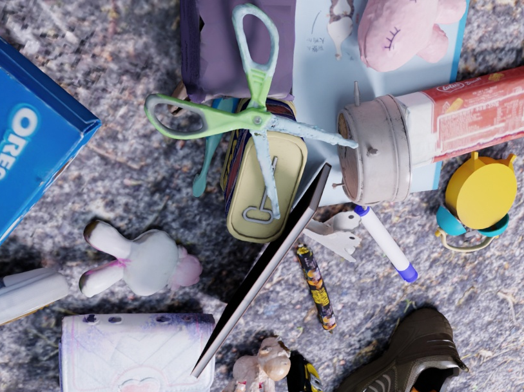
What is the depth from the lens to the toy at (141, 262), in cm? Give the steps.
Opposite edges: (84, 273), (198, 281)
Actual size parallel to the image plane ~ 11.5 cm
Apparent size = sqrt((198 - 84)**2 + (281 - 273)**2) = 114 px
Focal length ~ 590 px
Depth = focal length * actual size / apparent size = 590 * 11.5 / 114 = 59.5 cm
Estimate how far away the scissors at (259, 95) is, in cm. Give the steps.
Opposite edges: (151, 94), (278, 220)
Actual size parallel to the image plane ~ 14.1 cm
Apparent size = sqrt((278 - 151)**2 + (220 - 94)**2) = 179 px
Depth = focal length * actual size / apparent size = 590 * 14.1 / 179 = 46.5 cm
